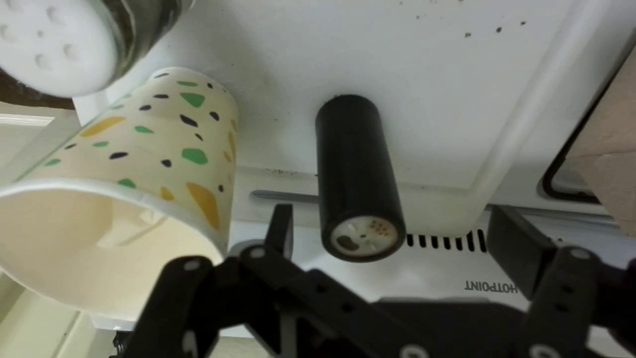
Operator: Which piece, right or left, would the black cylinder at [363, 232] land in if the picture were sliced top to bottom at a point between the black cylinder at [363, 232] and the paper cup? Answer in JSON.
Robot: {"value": "right"}
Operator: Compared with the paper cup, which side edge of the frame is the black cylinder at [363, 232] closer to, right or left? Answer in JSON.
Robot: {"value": "right"}
